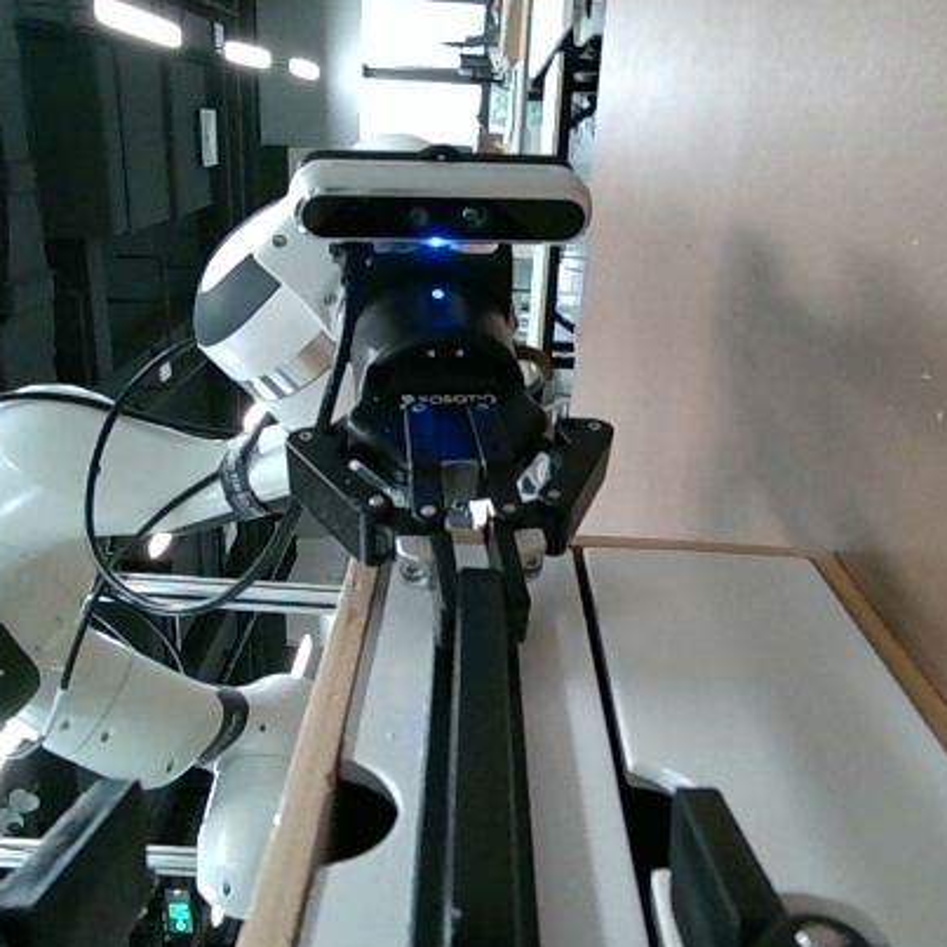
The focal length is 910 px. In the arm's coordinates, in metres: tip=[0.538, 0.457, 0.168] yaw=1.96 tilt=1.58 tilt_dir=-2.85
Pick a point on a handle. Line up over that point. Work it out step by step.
Handle: pixel (482, 800)
Going straight down, the gripper lands: right of the picture
Offset right in the picture ≈ -0.012 m
Offset up in the picture ≈ 0.035 m
Picture right, in the arm's axes = (cos(yaw), sin(yaw)) = (cos(1.96), sin(1.96)) = (-0.379, 0.925)
Picture up, in the arm's axes = (-sin(yaw), cos(yaw)) = (-0.925, -0.379)
Move = offset right × picture right + offset up × picture up = -0.012 × (-0.379, 0.925) + 0.035 × (-0.925, -0.379) = (-0.028, -0.024) m
Target = tip + move = (0.538, 0.457) + (-0.028, -0.024) = (0.510, 0.433) m
Distance to move = √((-0.028)² + (-0.024)²) = 0.037 m
Lined up already (within 0.02 m)? 0.037 ≥ 0.02, so no
